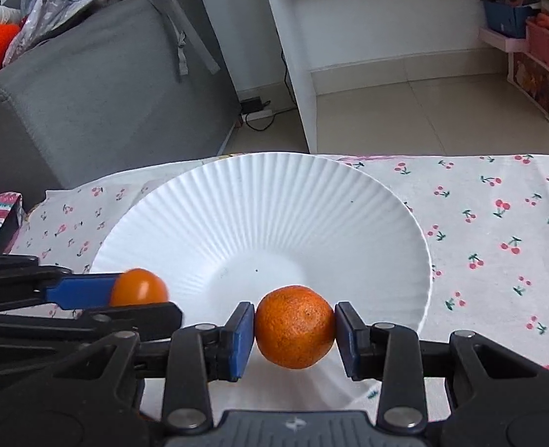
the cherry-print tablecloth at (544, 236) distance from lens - 0.200 metres.
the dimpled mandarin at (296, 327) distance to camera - 0.131 metres.
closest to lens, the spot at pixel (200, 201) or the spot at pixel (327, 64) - The spot at pixel (200, 201).
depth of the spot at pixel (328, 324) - 0.134 metres.
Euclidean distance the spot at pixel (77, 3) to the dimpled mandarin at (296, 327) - 0.675 metres.
